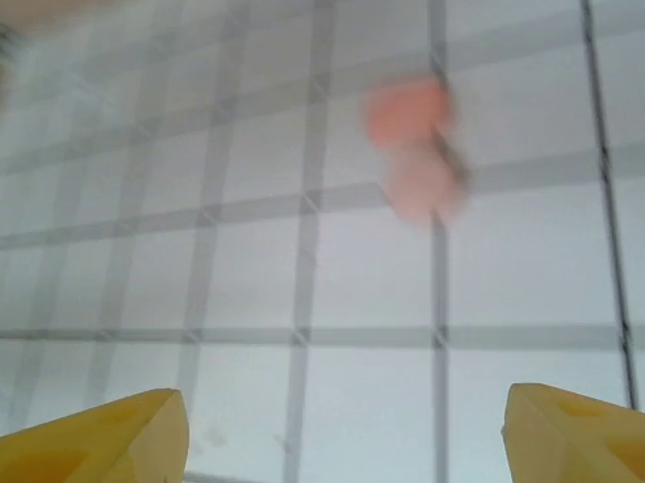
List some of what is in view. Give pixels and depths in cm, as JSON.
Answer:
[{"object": "peach case", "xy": [426, 185], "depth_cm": 35.2}, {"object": "coral case", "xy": [406, 113], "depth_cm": 35.3}]

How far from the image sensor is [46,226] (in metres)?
0.556

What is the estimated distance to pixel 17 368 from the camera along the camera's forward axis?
512 mm

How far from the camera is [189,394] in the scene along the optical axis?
400 millimetres

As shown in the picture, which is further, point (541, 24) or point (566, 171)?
point (541, 24)

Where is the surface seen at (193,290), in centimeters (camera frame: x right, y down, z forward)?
(-10.5, 4.0, 42.9)

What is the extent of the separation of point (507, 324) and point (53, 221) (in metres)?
0.472

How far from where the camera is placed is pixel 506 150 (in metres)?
0.332

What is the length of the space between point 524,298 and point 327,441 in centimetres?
15.3

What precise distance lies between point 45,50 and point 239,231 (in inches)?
18.05

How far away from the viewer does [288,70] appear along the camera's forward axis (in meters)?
0.448

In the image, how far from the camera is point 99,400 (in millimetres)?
445

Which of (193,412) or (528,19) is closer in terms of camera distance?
(528,19)

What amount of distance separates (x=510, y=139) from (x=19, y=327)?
49.6 centimetres

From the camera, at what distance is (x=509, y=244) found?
31.4 centimetres

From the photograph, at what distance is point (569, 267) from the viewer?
0.965 ft

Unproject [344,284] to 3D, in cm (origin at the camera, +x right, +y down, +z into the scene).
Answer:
(1.6, 2.9, 36.2)

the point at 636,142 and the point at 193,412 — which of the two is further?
the point at 193,412
